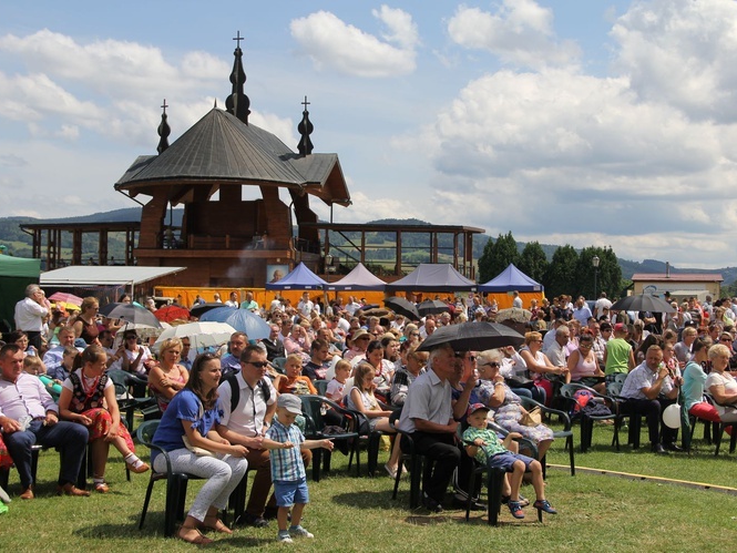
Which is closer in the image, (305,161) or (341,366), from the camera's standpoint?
(341,366)

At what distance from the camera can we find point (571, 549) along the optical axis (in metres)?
6.76

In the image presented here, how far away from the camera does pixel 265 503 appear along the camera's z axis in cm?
745

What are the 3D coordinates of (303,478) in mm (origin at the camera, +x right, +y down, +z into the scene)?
(-479, 1480, 6976)

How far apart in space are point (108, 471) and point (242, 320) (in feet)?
19.0

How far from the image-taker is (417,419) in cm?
802

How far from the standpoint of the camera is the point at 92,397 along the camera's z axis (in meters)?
8.41

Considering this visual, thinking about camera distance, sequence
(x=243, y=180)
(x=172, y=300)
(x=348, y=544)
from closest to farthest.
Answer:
1. (x=348, y=544)
2. (x=172, y=300)
3. (x=243, y=180)

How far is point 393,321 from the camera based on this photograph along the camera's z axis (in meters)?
21.8

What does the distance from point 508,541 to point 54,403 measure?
13.6 feet

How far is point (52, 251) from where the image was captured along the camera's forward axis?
57.1m

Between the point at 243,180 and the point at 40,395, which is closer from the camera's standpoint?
the point at 40,395

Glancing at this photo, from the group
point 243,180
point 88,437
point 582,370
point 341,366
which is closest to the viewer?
point 88,437

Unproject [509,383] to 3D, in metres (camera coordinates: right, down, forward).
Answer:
(1.86, 1.42, 12.52)

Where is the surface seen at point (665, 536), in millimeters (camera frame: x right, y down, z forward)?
(2220, 1947, 7072)

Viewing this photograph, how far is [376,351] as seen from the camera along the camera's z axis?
434 inches

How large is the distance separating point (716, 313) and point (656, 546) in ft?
60.1

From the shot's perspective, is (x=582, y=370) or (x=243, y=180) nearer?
(x=582, y=370)

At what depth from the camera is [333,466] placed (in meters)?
9.90

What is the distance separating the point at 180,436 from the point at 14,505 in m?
1.72

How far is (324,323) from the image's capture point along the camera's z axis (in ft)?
64.2

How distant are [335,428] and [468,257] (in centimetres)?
4862

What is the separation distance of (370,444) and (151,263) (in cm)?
3803
